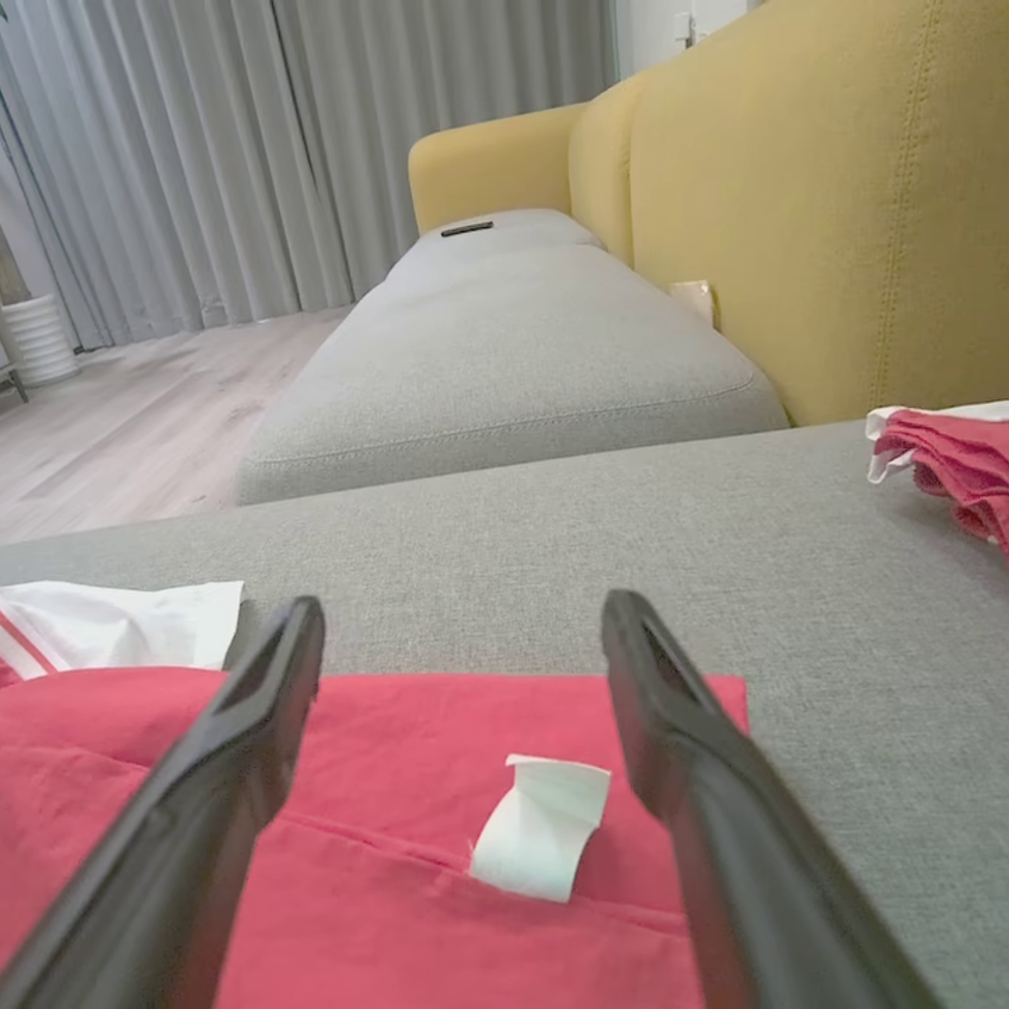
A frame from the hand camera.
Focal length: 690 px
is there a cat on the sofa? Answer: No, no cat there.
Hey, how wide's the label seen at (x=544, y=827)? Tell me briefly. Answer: Somewhere near 2.4 cm.
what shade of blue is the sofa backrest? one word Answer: Yellow
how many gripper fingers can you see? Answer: There are two gripper fingers.
